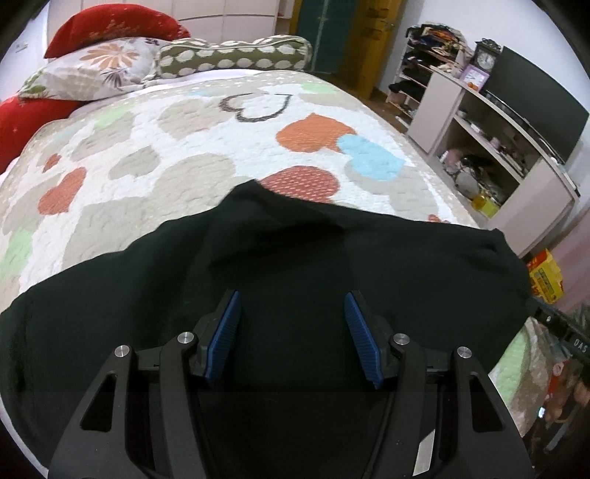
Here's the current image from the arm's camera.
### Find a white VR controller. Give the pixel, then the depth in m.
Not in this picture

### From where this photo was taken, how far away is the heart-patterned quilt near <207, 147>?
~0.236 m

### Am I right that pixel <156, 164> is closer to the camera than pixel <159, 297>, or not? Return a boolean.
False

